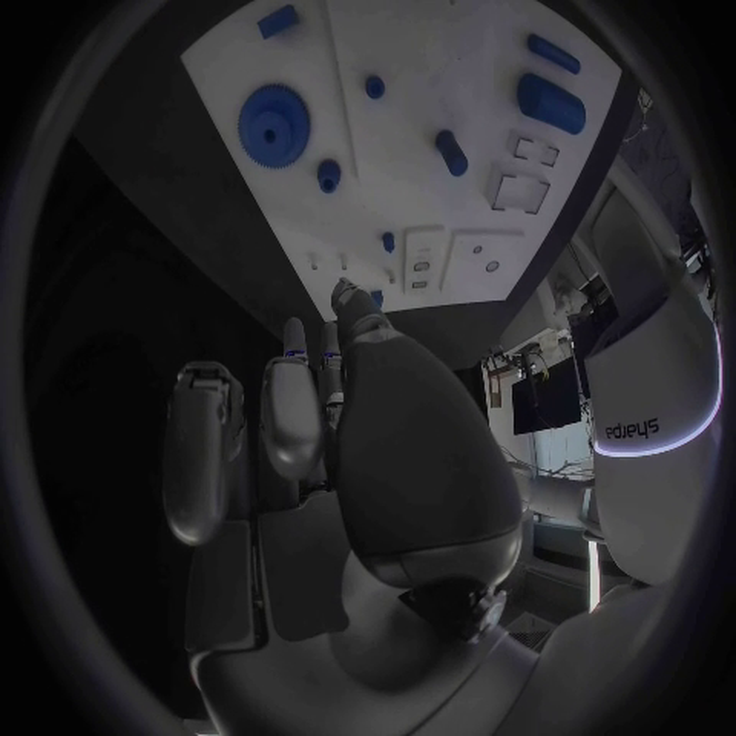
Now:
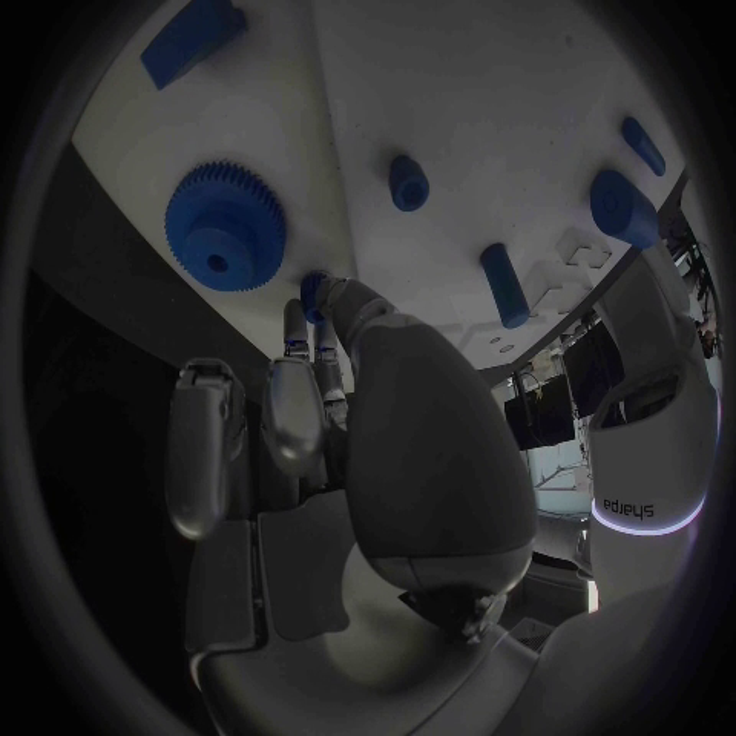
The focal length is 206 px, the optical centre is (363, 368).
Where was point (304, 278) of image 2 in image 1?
[320, 167]
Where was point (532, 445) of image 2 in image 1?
[539, 427]
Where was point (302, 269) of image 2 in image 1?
[318, 156]
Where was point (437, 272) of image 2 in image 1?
[407, 153]
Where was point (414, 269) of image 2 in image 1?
[391, 150]
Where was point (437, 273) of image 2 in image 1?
[408, 155]
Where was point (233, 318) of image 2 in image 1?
[264, 202]
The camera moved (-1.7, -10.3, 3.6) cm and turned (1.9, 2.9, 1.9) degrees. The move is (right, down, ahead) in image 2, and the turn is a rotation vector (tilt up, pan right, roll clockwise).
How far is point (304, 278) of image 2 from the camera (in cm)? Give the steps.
Match in image 1: (320, 167)
Lens distortion: too large to triangulate
Estimated depth: about 12.5 cm
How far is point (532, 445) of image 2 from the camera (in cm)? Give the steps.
Match in image 1: (539, 427)
Lens distortion: too large to triangulate
Estimated depth: about 106.7 cm
